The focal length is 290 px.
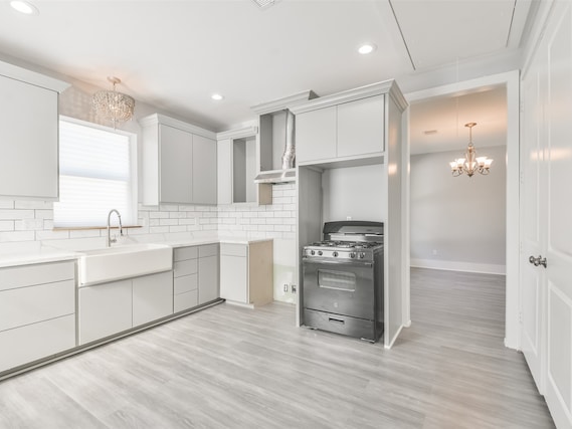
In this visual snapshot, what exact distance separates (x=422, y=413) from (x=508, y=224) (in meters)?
1.79

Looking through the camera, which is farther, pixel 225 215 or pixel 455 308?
pixel 225 215

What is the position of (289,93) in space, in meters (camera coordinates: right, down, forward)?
(0.03, -1.46, 3.48)

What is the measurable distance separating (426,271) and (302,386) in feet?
16.8

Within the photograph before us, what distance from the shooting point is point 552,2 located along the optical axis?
1.58 metres

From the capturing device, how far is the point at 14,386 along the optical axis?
2041mm

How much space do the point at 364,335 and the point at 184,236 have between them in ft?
9.03

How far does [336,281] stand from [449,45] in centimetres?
234

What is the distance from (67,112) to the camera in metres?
2.96

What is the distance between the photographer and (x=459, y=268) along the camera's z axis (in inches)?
250

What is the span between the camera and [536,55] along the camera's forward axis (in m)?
1.98

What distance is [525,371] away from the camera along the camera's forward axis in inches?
87.6

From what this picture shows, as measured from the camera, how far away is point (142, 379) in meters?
2.13

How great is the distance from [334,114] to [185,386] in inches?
105

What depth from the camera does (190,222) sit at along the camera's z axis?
4252 millimetres

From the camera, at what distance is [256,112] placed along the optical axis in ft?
12.5

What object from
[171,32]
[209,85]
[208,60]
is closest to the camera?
[171,32]

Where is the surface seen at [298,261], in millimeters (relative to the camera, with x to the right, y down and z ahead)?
(130, 518, 3154)

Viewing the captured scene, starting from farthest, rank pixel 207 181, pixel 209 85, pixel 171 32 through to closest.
pixel 207 181 → pixel 209 85 → pixel 171 32

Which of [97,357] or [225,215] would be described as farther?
[225,215]

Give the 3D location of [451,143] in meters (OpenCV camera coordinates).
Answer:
(3.29, -1.41, 5.76)

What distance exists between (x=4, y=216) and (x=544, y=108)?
13.8 feet

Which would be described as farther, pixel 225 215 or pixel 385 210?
pixel 225 215
